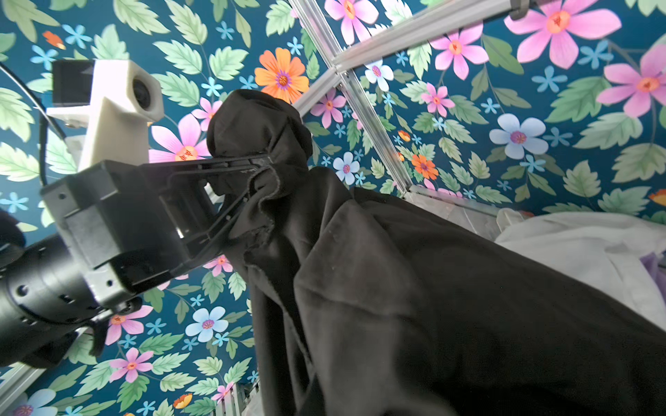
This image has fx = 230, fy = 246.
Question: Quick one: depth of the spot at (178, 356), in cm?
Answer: 54.2 centimeters

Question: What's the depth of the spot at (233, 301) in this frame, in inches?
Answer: 23.0 inches

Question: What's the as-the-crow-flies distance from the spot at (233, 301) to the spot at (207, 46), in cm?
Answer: 53.0 centimeters

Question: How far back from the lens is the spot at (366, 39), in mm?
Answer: 451 millimeters

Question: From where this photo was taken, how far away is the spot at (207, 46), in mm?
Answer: 434 millimeters

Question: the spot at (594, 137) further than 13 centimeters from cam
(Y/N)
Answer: Y

